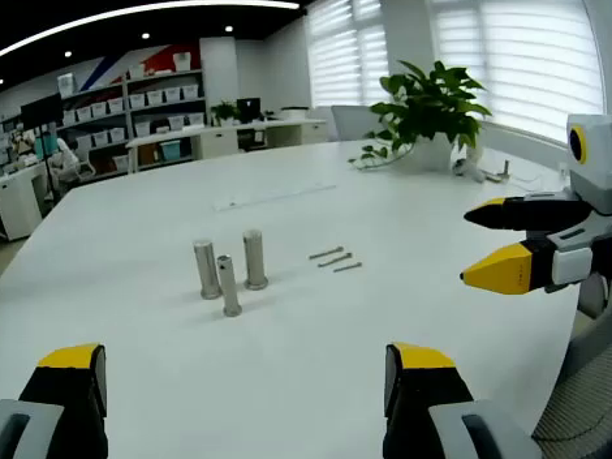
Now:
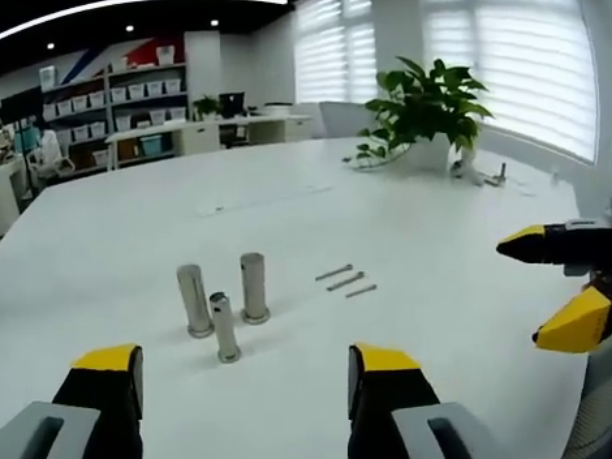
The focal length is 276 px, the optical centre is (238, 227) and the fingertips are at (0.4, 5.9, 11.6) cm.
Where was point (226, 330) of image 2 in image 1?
[230, 286]
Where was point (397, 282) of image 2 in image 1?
[386, 263]
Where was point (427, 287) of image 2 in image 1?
[411, 265]
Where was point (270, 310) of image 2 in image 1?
[268, 279]
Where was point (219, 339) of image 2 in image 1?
[225, 299]
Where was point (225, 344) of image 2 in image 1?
[230, 302]
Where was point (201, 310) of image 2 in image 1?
[212, 278]
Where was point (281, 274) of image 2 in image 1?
[281, 253]
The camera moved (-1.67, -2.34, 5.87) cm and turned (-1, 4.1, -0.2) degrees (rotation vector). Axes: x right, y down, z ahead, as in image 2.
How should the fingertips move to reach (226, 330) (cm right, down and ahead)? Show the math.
Match in image 1: (230, 286)
Lens distortion: small
Without the rotation = (230, 286) rotated by (1, -4.1, 0.2) degrees = (210, 281)
Parallax in y = 281 - 330 = -49 px
Pixels from centre = 281 - 227 = 54 px
Depth = (focal length * move down - pixels from centre * move ahead) / parallax = (276 * (-2.34) - 54 * 5.87) / (-49) = (-645.84 - 316.98) / (-49) = -962.82 / (-49) = 19.6 cm
Right of the camera: about -0.9 cm
Down from the camera: about 7.7 cm
Offset = (right, down, depth) - fingertips = (-0.9, 7.7, 19.6) - (0.4, 5.9, 11.6) = (-1.3, 1.8, 8.0) cm
Would the fingertips close on that exact spot? no
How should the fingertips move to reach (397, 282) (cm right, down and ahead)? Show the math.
Match in image 1: (386, 263)
Lens distortion: too large to triangulate
Depth by eye: about 26.8 cm
Right of the camera: about 17.8 cm
Down from the camera: about 6.1 cm
Offset = (right, down, depth) - fingertips = (17.8, 6.1, 26.8) - (0.4, 5.9, 11.6) = (17.4, 0.2, 15.2) cm
Would the fingertips close on that exact spot? no
